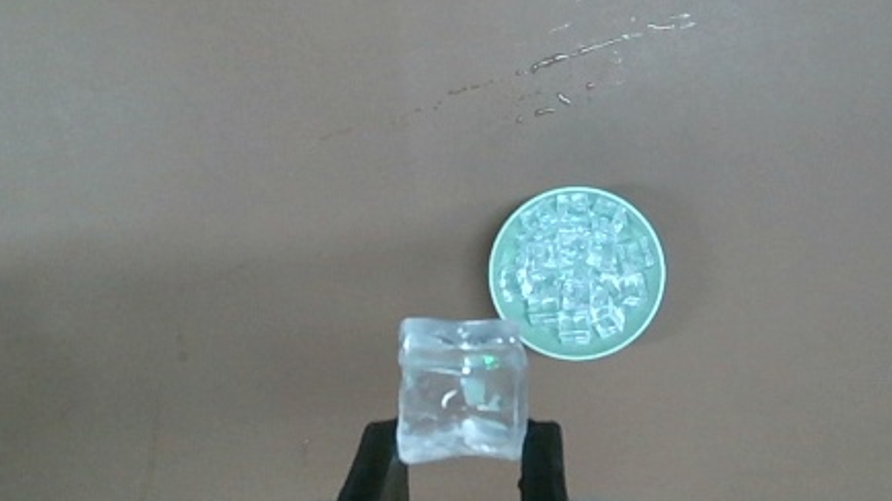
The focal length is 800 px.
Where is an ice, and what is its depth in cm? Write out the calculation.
Pixel: (461, 366)
Edges: (462, 321), (462, 454)
Span in pixels = 454 − 321 = 133 px
True span ≈ 2.8 cm
Distance = focal length × true span ÷ span in pixels = 800 × 2.8 ÷ 133 = 16.8 cm
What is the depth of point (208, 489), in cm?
68.5
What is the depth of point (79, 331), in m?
0.68
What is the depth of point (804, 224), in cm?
64.8
